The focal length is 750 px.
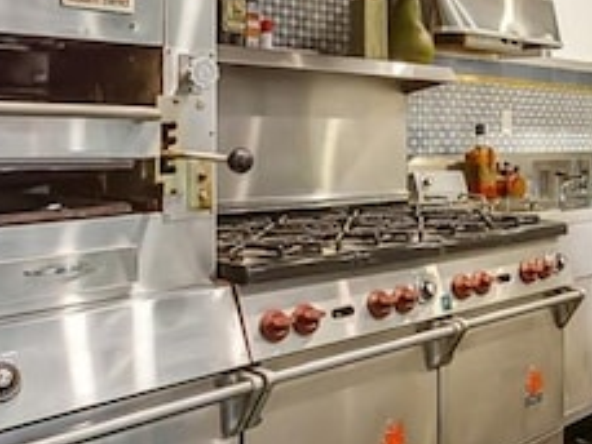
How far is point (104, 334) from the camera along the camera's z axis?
5.00 feet

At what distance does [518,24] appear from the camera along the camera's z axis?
8.80 feet

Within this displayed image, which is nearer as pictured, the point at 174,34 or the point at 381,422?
the point at 174,34

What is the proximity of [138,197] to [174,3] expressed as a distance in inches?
16.2

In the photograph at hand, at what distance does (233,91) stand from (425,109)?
36.3 inches

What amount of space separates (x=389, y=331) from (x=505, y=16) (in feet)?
4.53

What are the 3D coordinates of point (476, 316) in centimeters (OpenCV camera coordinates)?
(52, 26, 208)

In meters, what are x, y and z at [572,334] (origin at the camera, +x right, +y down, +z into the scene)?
(1.02, 0.41, 2.65)

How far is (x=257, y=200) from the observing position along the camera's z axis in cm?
246

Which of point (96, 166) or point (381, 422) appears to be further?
point (381, 422)

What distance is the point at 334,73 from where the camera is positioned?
2.51 metres

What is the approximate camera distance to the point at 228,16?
221 centimetres

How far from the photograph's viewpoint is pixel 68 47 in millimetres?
1632

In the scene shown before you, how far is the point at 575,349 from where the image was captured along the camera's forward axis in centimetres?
266

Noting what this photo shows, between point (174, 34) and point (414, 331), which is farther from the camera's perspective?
point (414, 331)

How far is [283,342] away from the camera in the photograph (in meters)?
1.73

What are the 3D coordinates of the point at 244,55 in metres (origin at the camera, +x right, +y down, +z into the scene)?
(-0.13, -0.47, 2.13)

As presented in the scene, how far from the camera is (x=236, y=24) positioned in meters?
2.22

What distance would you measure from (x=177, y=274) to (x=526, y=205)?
167cm

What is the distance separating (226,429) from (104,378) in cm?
29

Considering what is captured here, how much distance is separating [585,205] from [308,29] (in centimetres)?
131
